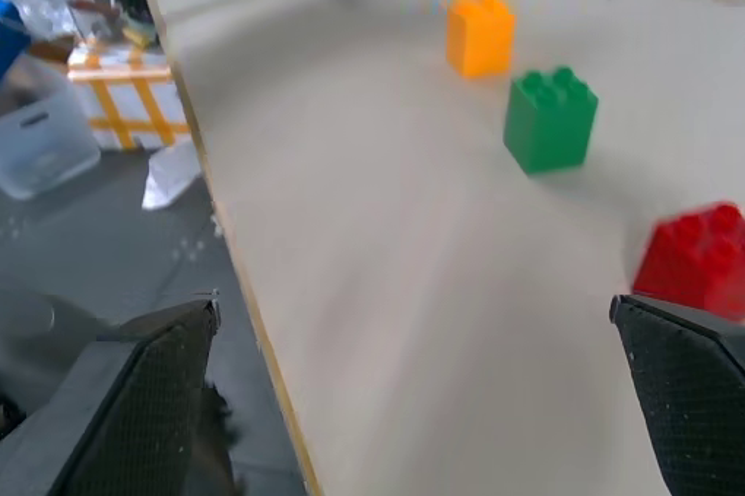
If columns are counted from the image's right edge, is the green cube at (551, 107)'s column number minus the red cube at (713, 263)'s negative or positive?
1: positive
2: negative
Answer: 1
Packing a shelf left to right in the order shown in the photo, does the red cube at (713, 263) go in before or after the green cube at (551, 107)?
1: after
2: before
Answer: 1
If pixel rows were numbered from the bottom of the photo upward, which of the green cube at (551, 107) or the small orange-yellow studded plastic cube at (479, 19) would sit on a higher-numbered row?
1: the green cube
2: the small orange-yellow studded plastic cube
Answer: 2
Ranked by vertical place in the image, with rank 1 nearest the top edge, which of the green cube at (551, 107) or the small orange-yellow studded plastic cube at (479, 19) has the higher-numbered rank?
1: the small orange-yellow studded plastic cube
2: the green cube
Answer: 2
